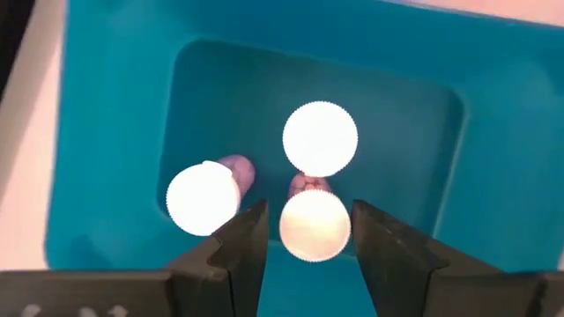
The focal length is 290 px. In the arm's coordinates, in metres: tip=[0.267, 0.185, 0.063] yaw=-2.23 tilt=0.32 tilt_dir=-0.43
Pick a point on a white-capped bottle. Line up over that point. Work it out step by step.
White-capped bottle: at (315, 225)
Going straight down, the gripper lands at: (311, 210)
Gap right in the image ~ 0.002 m
Gap up in the image ~ -0.004 m
Image right, in the arm's axes = (cos(yaw), sin(yaw)) = (cos(-2.23), sin(-2.23)) = (-0.612, -0.790)
Image up, in the arm's axes = (-sin(yaw), cos(yaw)) = (0.790, -0.612)
Move = gap right * image right + gap up * image up = 0.002 * (-0.612, -0.790) + (-0.004) * (0.790, -0.612) = (-0.004, 0.001) m
Goal = tip + move = (0.267, 0.185) + (-0.004, 0.001) = (0.263, 0.186) m
Distance to move = sqrt((-0.004)**2 + 0.001**2) = 0.004 m
Lined up already (within 0.02 m)? 0.004 < 0.02, so yes
